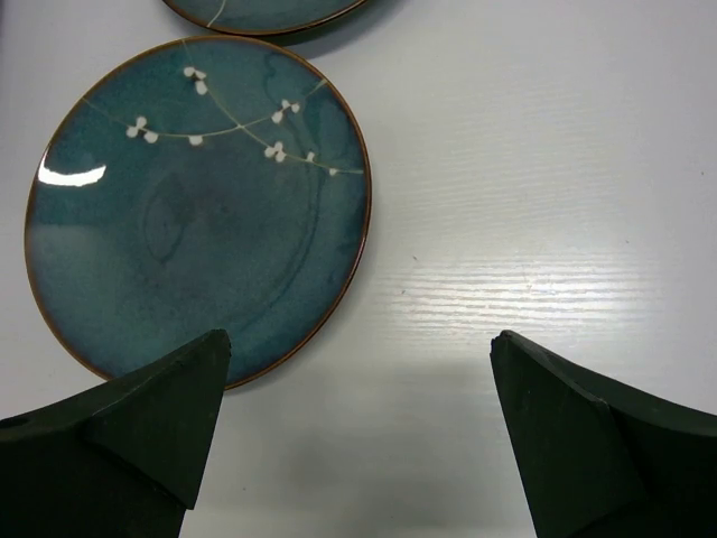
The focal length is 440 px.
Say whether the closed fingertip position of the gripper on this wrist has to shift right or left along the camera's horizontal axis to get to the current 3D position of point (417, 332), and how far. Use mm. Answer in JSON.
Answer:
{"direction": "right", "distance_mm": 31}

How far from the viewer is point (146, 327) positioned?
0.828 feet

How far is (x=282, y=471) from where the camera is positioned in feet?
0.796

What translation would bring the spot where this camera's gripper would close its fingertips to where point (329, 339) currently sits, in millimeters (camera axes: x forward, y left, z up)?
(101, 18, -15)

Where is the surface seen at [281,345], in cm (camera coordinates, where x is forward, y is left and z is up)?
(22.9, 4.4, -3.7)

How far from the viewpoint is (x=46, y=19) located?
1.059 feet

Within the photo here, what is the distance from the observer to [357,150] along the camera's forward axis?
24.1 cm

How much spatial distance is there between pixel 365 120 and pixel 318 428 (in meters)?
0.182

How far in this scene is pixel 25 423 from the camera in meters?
0.073

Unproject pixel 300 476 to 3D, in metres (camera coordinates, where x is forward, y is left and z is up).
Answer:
(0.241, 0.036, -0.111)

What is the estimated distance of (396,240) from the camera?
252mm

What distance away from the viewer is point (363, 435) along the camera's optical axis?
23.9 cm

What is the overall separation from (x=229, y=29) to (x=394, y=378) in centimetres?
23.1

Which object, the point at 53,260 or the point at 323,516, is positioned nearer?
the point at 323,516

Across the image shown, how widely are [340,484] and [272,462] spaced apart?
40 millimetres

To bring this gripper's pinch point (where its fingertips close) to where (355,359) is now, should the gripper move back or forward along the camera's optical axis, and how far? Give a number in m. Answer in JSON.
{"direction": "forward", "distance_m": 0.097}

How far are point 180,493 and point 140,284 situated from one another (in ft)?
0.606

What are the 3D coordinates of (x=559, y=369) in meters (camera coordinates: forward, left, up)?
(0.103, -0.045, -0.022)

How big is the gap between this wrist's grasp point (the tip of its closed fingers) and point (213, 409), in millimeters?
50

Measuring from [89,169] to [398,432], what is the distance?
0.245 m

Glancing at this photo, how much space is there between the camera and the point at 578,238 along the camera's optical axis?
0.775 ft

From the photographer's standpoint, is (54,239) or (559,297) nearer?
(559,297)

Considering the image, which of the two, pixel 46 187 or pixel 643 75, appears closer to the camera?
pixel 643 75

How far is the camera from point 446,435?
23.2cm

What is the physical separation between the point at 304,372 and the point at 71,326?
13.6 centimetres
